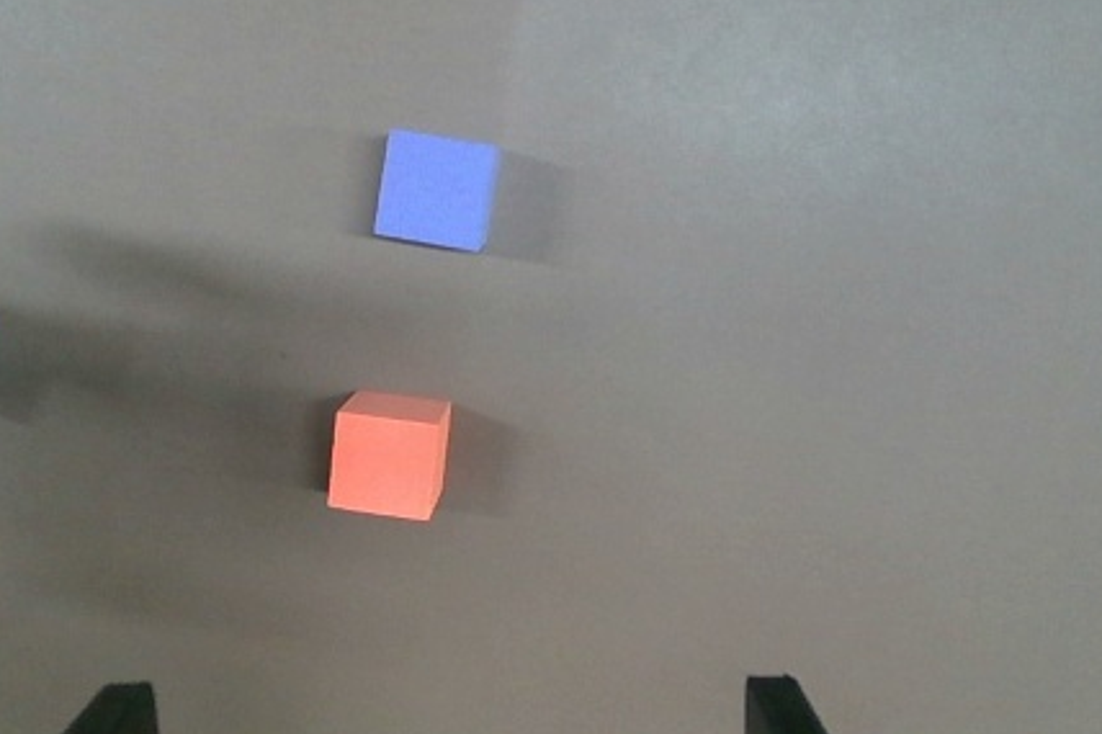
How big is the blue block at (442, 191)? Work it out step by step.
Physical size: about 6.4 cm
Edge pixels: (381, 182), (493, 199)
Apparent size = sqrt((493 - 381)^2 + (199 - 182)^2) = 113 px
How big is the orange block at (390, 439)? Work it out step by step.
Physical size: about 7.2 cm
Edge pixels: (383, 513), (395, 395)
Apparent size = sqrt((395 - 383)^2 + (513 - 395)^2) = 119 px
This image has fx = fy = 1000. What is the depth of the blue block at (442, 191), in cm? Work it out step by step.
Distance from the camera = focal length * physical size / apparent size = 1000 * 6.4 / 113 = 56.6 cm
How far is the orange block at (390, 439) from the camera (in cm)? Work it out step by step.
Distance from the camera = focal length * physical size / apparent size = 1000 * 7.2 / 119 = 60.5 cm
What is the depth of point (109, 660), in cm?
69.6
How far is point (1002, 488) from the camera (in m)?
0.634
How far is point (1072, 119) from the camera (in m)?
0.594
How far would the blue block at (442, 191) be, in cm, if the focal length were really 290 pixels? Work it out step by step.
Distance from the camera = focal length * physical size / apparent size = 290 * 6.4 / 113 = 16.4 cm
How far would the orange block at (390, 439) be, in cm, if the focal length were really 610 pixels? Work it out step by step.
Distance from the camera = focal length * physical size / apparent size = 610 * 7.2 / 119 = 36.9 cm
